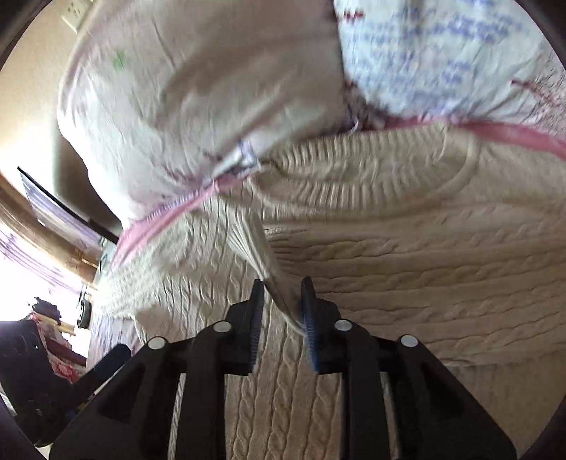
Which of the two, the sweater at pixel (406, 248) or the spot at pixel (227, 329), is further from the camera?
a: the spot at pixel (227, 329) b: the sweater at pixel (406, 248)
=> b
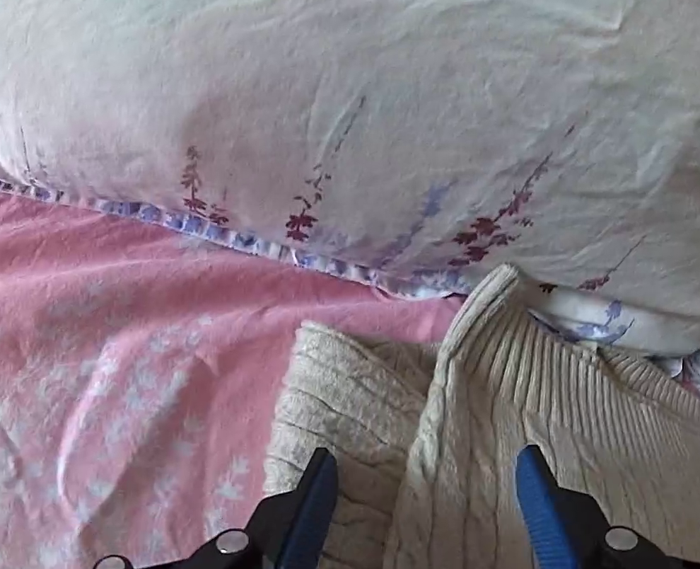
Which of the two, the pillow at pixel (360, 67) or the spot at pixel (169, 175), is further from the camera?
a: the spot at pixel (169, 175) b: the pillow at pixel (360, 67)
=> a
